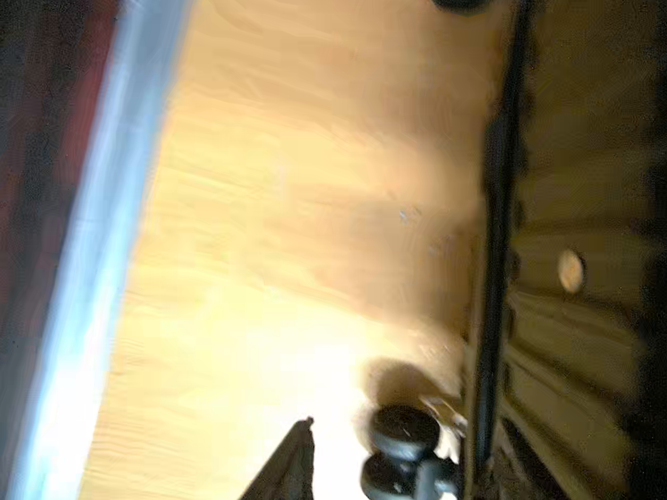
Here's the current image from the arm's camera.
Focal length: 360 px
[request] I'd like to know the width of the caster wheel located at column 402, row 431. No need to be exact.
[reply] Around 5 centimetres
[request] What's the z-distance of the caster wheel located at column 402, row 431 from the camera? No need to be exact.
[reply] Around 24 centimetres
